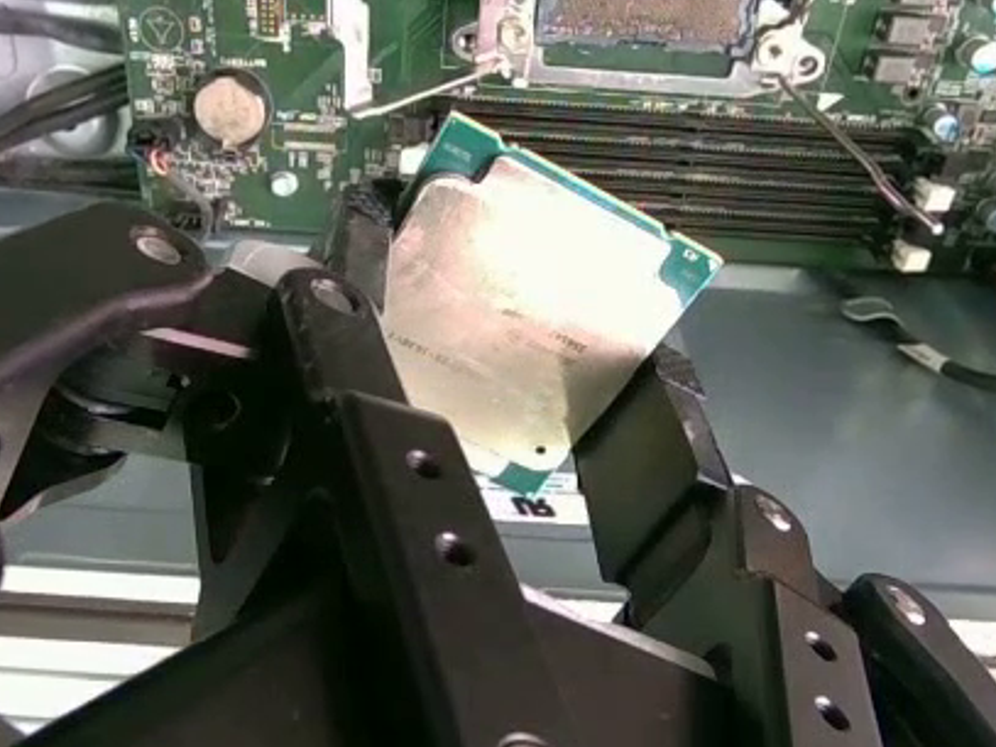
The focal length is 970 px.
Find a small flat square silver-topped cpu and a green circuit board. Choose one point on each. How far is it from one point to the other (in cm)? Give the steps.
Small flat square silver-topped cpu: pixel (520, 304), depth ≈ 14.4 cm
Green circuit board: pixel (248, 1), depth ≈ 26.1 cm
Gap in the image plane ≈ 10.9 cm
Depth gap = 26.1 - 14.4 = 11.7 cm
Total distance = √(gap in the image plane² + depth gap²) = √(10.9² + 11.7²) = 16.0 cm
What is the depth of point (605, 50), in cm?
26.4
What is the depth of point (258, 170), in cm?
29.0
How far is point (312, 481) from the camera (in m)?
0.095
